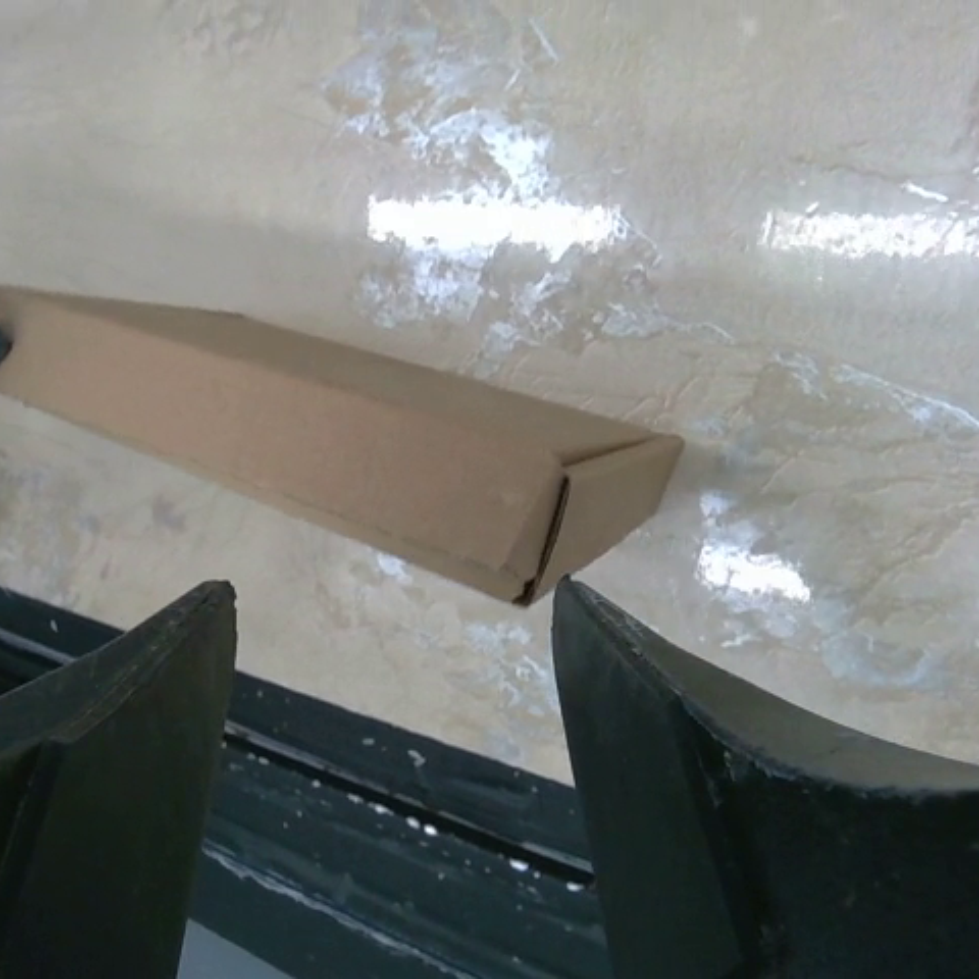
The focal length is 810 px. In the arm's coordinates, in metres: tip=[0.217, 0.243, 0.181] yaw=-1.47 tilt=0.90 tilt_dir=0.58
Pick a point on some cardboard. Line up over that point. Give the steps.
Cardboard: at (492, 488)
Where the gripper would land: (454, 574)
Error right in the image ~ 0.008 m
Error up in the image ~ 0.019 m
Image right, in the arm's axes = (cos(yaw), sin(yaw)) = (cos(-1.47), sin(-1.47)) = (0.101, -0.995)
Image up, in the arm's axes = (-sin(yaw), cos(yaw)) = (0.995, 0.101)
Move = error right * image right + error up * image up = 0.008 * (0.101, -0.995) + 0.019 * (0.995, 0.101) = (0.020, -0.006) m
Goal = tip + move = (0.217, 0.243) + (0.020, -0.006) = (0.237, 0.237) m
Distance to move = sqrt(0.020**2 + (-0.006)**2) = 0.021 m
Lined up before the move (within 0.02 m)? 0.021 >= 0.02, so no
